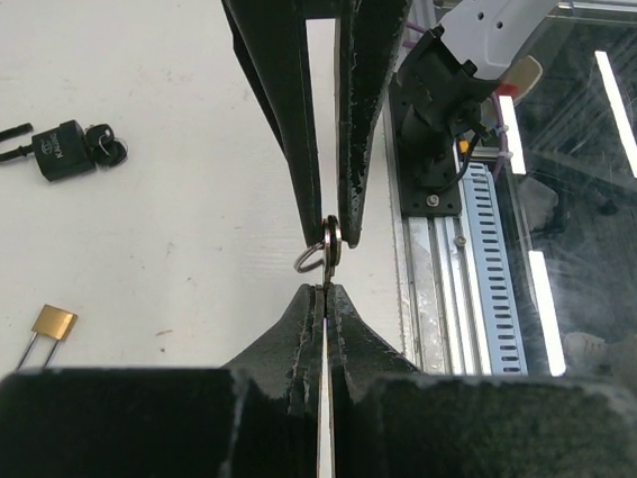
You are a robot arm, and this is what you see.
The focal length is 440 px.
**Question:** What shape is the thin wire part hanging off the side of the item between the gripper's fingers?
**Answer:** A loop or ring

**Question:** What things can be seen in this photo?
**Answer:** A black gripper holding a small metal item with a ring, two padlocks, a white table, metal rails, a blue slotted strip and part of a robot arm.

**Question:** From where this photo was taken, how far away is the black padlock at column 61, row 150? (Unit: mm) Answer in JSON.
**Answer:** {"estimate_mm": 455}

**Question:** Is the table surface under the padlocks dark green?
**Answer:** No, it's white or off-white.

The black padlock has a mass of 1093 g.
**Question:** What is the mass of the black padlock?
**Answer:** 1093 g

